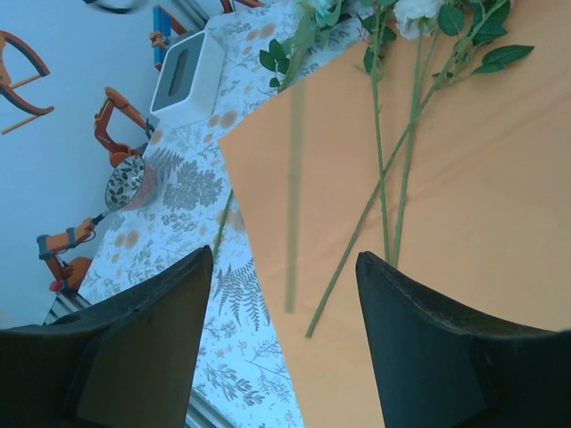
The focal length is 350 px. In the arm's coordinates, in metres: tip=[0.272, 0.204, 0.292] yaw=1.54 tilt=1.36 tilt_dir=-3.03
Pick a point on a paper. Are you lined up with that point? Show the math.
Paper: pixel (486, 236)
Where the gripper would land, going straight down: (427, 330)
Error right in the picture ≈ 0.075 m
Error up in the picture ≈ 0.089 m
Picture right, in the arm's axes = (cos(yaw), sin(yaw)) = (cos(1.54), sin(1.54)) = (0.031, 1.000)
Picture up, in the arm's axes = (-sin(yaw), cos(yaw)) = (-1.000, 0.031)
Move = error right × picture right + error up × picture up = 0.075 × (0.031, 1.000) + 0.089 × (-1.000, 0.031) = (-0.087, 0.078) m
New position = tip + move = (0.272, 0.204) + (-0.087, 0.078) = (0.185, 0.282) m
Length of the move = √((-0.087)² + 0.078²) = 0.117 m
Lined up (within 0.02 m)? 0.117 ≥ 0.02, so no
